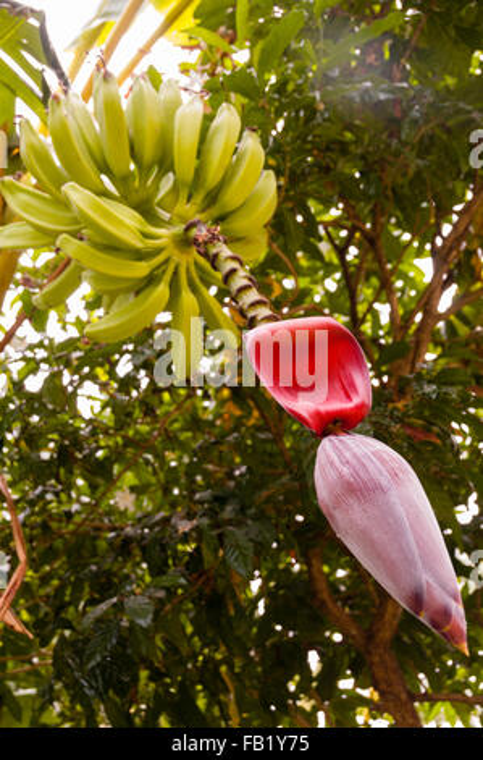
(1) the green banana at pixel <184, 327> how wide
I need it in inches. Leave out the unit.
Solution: 1.1
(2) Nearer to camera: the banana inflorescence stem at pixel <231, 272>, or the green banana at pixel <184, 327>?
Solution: banana inflorescence stem
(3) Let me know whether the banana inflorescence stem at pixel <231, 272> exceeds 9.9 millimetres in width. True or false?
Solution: True
